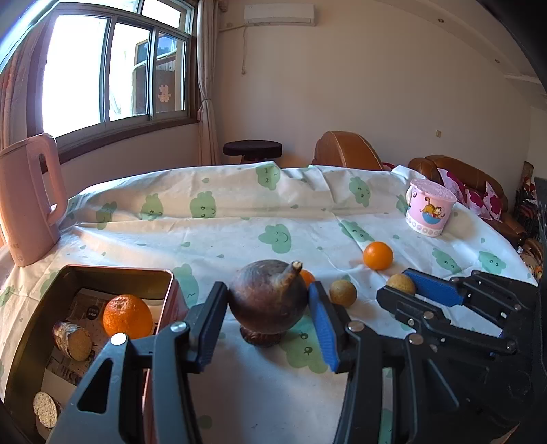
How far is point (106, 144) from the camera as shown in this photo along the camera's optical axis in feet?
2.997

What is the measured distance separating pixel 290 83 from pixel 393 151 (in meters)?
1.456

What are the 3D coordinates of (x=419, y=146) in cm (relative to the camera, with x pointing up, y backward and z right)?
(110.0, -192.8, 190.5)

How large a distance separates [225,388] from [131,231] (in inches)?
10.30

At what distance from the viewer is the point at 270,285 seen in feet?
0.351

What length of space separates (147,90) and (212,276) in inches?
72.97

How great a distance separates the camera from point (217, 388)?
0.389ft

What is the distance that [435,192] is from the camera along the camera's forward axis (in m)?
0.280

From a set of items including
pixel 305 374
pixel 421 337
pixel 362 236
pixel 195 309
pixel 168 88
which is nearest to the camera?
pixel 421 337

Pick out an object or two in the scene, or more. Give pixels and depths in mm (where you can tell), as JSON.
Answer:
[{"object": "metal box", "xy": [47, 299]}, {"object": "stub stem", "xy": [289, 276], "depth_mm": 109}, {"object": "orange", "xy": [306, 277]}]

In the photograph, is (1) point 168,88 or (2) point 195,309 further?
(1) point 168,88

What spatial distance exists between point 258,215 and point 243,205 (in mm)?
29

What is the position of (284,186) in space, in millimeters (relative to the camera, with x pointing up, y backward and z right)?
(80, -348, 28)

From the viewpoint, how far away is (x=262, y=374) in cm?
13.1

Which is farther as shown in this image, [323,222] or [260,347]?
[323,222]

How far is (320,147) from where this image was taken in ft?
5.697

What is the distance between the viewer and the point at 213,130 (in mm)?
2043

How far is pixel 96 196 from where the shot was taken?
0.970 feet
